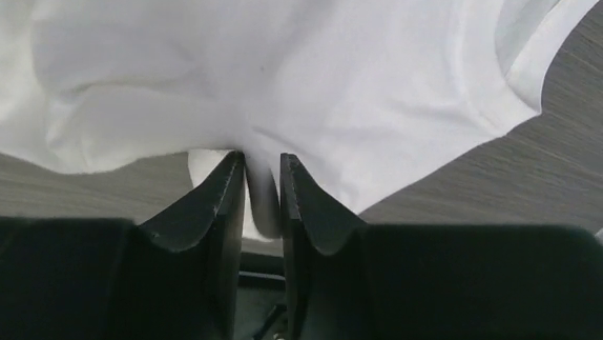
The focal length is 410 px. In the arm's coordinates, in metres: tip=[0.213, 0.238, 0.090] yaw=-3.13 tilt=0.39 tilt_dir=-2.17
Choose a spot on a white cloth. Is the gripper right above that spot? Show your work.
White cloth: pixel (109, 33)
Where the gripper would land: (229, 71)
Offset right in the picture ≈ -0.054 m
Offset up in the picture ≈ 0.028 m
Picture right, in the arm's axes = (cos(yaw), sin(yaw)) = (cos(-3.13), sin(-3.13)) = (-1.000, -0.012)
Picture up, in the arm's axes = (-sin(yaw), cos(yaw)) = (0.012, -1.000)
Move = offset right × picture right + offset up × picture up = -0.054 × (-1.000, -0.012) + 0.028 × (0.012, -1.000) = (0.054, -0.027) m
Target = tip + move = (0.213, 0.238) + (0.054, -0.027) = (0.267, 0.211) m
Length of the move = √(0.054² + (-0.027)²) = 0.060 m
Lined up (within 0.02 m)? 0.060 ≥ 0.02, so no
